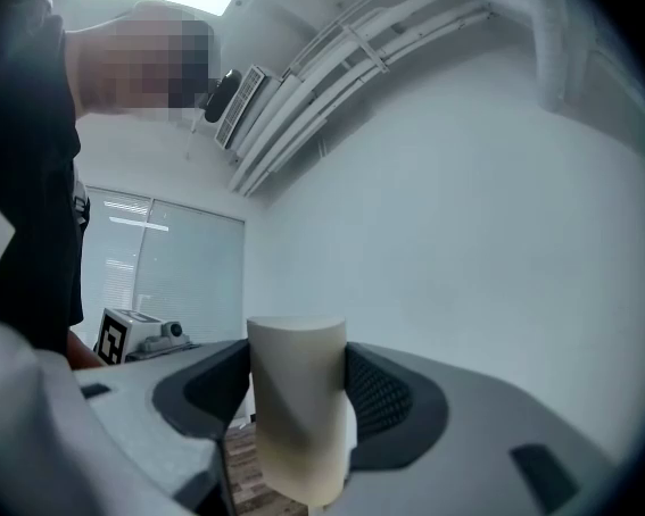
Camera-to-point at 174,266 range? 119.1 centimeters.
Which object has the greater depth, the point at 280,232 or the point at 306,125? The point at 280,232.
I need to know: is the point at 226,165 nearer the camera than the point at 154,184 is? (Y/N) N.
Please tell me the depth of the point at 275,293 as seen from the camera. 162.3 centimeters.
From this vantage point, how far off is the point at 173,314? 110.6 centimeters.
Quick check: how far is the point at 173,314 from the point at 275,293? 94.8 centimeters.
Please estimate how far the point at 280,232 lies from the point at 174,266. 105.0 centimeters.
